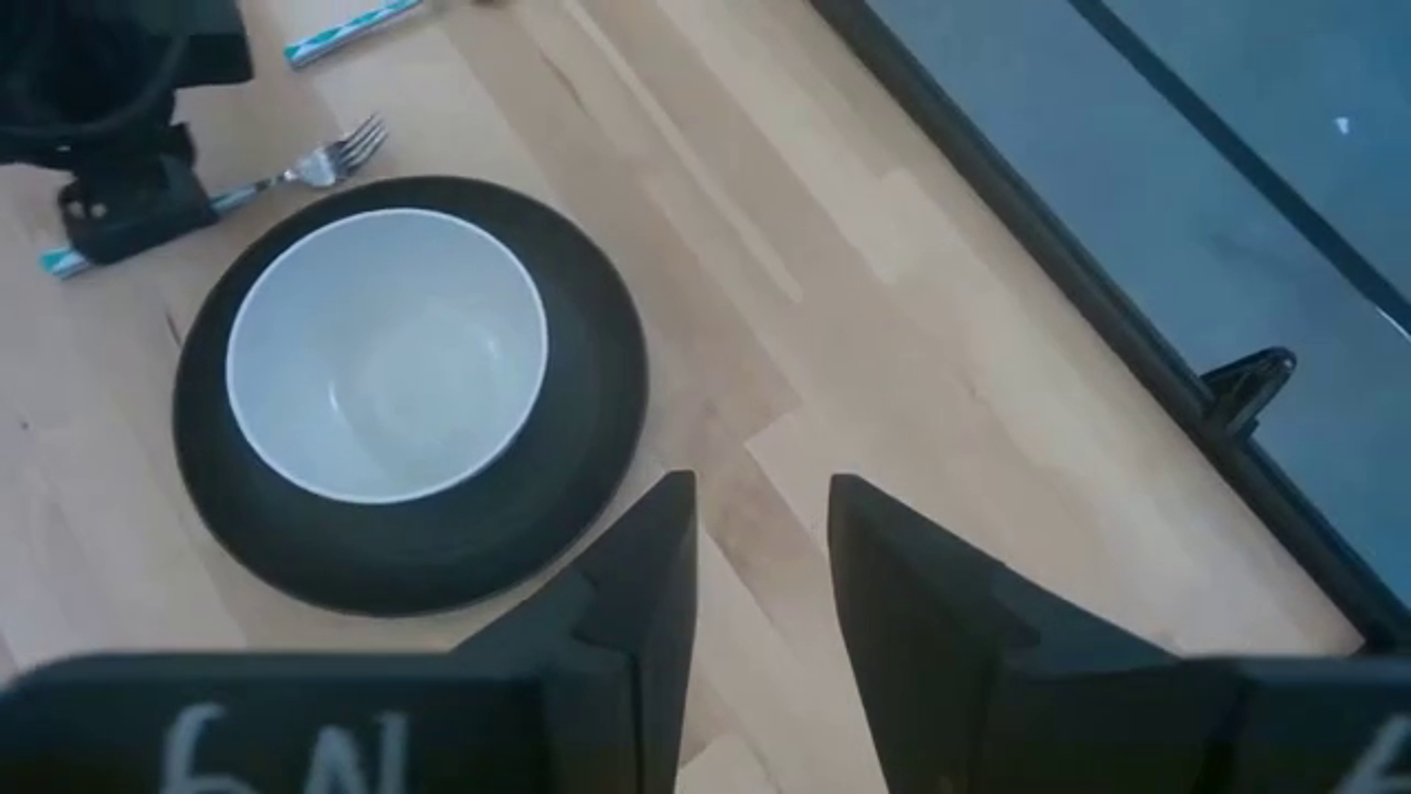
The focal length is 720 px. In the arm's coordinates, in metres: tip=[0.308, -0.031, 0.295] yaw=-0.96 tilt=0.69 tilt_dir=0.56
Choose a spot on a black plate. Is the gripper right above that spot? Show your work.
Black plate: pixel (408, 559)
Where the gripper would land: (698, 604)
Error right in the image ≈ -0.147 m
Error up in the image ≈ 0.019 m
Image right, in the arm's axes = (cos(yaw), sin(yaw)) = (cos(-0.96), sin(-0.96)) = (0.574, -0.819)
Image up, in the arm's axes = (-sin(yaw), cos(yaw)) = (0.819, 0.574)
Move = error right · image right + error up · image up = -0.147 · (0.574, -0.819) + 0.019 · (0.819, 0.574) = (-0.069, 0.131) m
Goal = tip + move = (0.308, -0.031) + (-0.069, 0.131) = (0.239, 0.100) m
Distance to move = √((-0.069)² + 0.131²) = 0.148 m
Lined up (within 0.02 m)? 0.148 ≥ 0.02, so no
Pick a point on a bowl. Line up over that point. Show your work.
Bowl: pixel (389, 334)
Where the gripper would land: (698, 604)
Error right in the image ≈ -0.176 m
Error up in the image ≈ 0.143 m
Image right, in the arm's axes = (cos(yaw), sin(yaw)) = (cos(-0.96), sin(-0.96)) = (0.574, -0.819)
Image up, in the arm's axes = (-sin(yaw), cos(yaw)) = (0.819, 0.574)
Move = error right · image right + error up · image up = -0.176 · (0.574, -0.819) + 0.143 · (0.819, 0.574) = (0.016, 0.226) m
Goal = tip + move = (0.308, -0.031) + (0.016, 0.226) = (0.324, 0.195) m
Distance to move = √(0.016² + 0.226²) = 0.227 m
Lined up to begin with (within 0.02 m)? 0.227 ≥ 0.02, so no
